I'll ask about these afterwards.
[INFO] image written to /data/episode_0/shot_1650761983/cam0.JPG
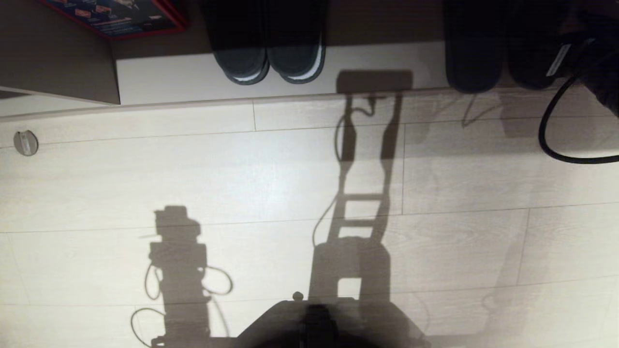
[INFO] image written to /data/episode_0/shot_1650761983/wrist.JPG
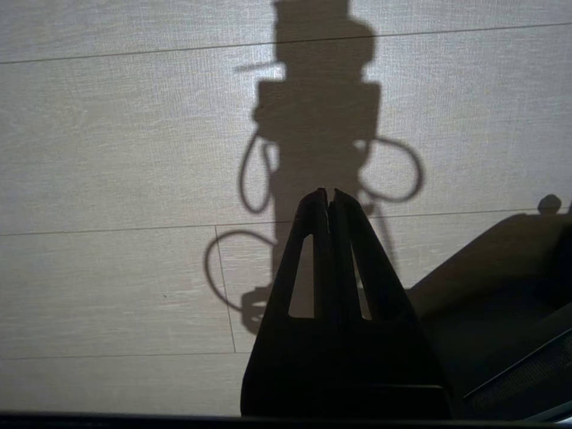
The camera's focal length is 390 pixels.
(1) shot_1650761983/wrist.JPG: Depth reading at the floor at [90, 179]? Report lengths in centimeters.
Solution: 45.2 cm
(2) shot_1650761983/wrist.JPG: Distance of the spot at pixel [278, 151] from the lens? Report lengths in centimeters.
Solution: 43.1 cm
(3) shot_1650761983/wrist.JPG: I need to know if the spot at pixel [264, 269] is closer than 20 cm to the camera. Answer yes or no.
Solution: no
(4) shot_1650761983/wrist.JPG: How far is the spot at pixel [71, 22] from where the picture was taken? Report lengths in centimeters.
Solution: 39.1 cm
